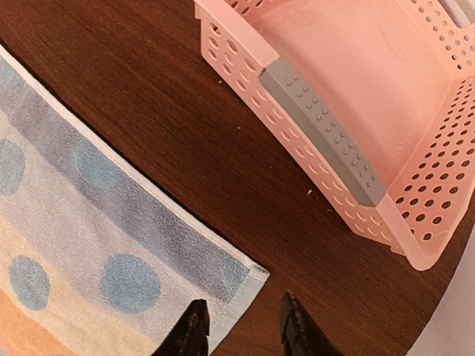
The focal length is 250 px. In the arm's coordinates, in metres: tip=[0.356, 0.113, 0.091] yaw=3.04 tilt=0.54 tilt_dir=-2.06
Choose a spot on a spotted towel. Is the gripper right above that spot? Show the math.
Spotted towel: pixel (106, 261)
Going straight down, the gripper lands at: (219, 263)
Gap right in the image: about -0.083 m
Gap up in the image: about 0.002 m
Image right, in the arm's axes = (cos(yaw), sin(yaw)) = (cos(3.04), sin(3.04)) = (-0.995, 0.101)
Image up, in the arm's axes = (-sin(yaw), cos(yaw)) = (-0.101, -0.995)
Move = gap right * image right + gap up * image up = -0.083 * (-0.995, 0.101) + 0.002 * (-0.101, -0.995) = (0.082, -0.010) m
New position = tip + move = (0.356, 0.113) + (0.082, -0.010) = (0.438, 0.103) m
Length of the move = sqrt(0.082^2 + (-0.010)^2) = 0.083 m
Lined up (within 0.02 m)? 0.083 >= 0.02, so no
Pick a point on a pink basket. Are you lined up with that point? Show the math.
Pink basket: pixel (383, 140)
Going straight down, the gripper lands at: (219, 263)
Gap right in the image: about 0.148 m
Gap up in the image: about 0.095 m
Image right, in the arm's axes = (cos(yaw), sin(yaw)) = (cos(3.04), sin(3.04)) = (-0.995, 0.101)
Image up, in the arm's axes = (-sin(yaw), cos(yaw)) = (-0.101, -0.995)
Move = gap right * image right + gap up * image up = 0.148 * (-0.995, 0.101) + 0.095 * (-0.101, -0.995) = (-0.157, -0.080) m
New position = tip + move = (0.356, 0.113) + (-0.157, -0.080) = (0.199, 0.033) m
Length of the move = sqrt((-0.157)^2 + (-0.080)^2) = 0.176 m
Lined up (within 0.02 m)? 0.176 >= 0.02, so no
